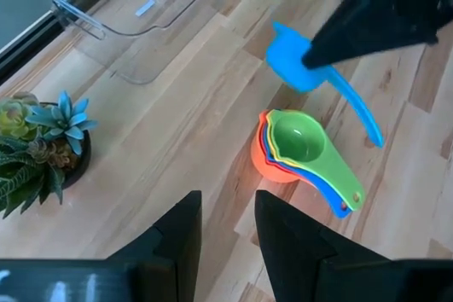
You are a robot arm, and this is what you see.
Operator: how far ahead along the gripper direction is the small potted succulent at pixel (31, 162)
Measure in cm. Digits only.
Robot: 12.9
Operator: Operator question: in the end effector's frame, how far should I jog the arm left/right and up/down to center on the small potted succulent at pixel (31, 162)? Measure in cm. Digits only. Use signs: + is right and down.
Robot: (-16.6, 3.3)
